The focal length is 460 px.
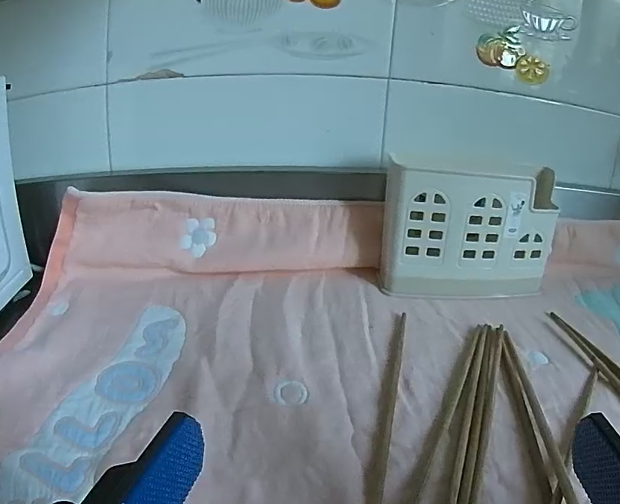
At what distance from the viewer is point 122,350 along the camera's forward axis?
38.9 cm

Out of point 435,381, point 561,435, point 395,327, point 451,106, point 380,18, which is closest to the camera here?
point 561,435

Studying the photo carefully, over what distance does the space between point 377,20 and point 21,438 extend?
52.3 cm

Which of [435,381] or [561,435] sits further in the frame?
[435,381]

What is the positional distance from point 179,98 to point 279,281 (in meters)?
0.241

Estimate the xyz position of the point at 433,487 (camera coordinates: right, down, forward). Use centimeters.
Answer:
(7.4, 14.8, 25.4)

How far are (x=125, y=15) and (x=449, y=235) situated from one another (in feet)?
1.456

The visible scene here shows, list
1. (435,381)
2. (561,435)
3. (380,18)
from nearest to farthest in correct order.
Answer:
(561,435) → (435,381) → (380,18)

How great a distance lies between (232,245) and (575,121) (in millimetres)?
456

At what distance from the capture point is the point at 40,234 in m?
0.524

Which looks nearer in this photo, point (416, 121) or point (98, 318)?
point (98, 318)

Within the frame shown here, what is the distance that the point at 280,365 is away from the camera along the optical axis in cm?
37.3

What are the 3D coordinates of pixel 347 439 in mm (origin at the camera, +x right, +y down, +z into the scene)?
(23, 128, 296)

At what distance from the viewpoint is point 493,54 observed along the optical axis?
475 mm

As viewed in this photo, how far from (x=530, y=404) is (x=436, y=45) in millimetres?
393

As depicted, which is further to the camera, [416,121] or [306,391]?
[416,121]

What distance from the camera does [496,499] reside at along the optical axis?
241mm

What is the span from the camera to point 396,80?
1.613ft

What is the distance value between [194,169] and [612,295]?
541mm

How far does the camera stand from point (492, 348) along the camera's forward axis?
0.386 meters

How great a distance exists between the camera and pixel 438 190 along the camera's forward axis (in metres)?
0.436

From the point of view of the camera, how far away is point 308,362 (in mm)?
377

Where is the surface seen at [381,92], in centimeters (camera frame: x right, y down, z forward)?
(7.6, -18.3, 49.8)
